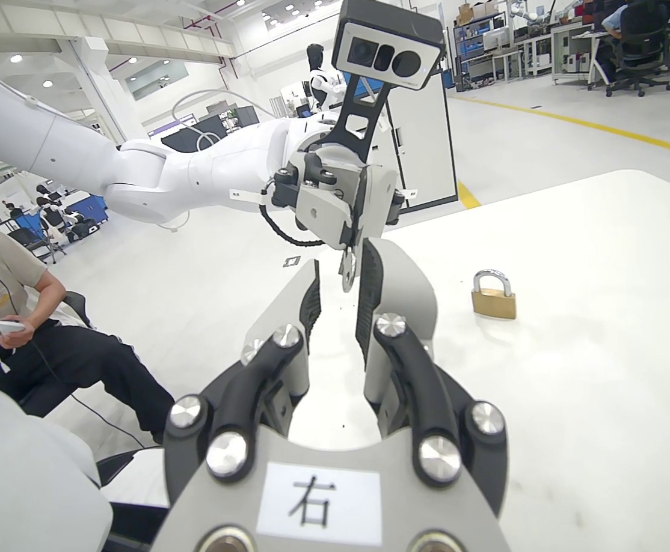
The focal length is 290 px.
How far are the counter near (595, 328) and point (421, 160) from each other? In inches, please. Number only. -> 77.6
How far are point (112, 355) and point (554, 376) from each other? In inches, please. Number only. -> 52.1
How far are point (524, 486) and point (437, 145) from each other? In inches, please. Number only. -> 83.2
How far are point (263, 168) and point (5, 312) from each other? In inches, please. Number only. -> 48.2
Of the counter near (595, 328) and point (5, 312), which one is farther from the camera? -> point (5, 312)
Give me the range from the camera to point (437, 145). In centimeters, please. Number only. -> 194.8
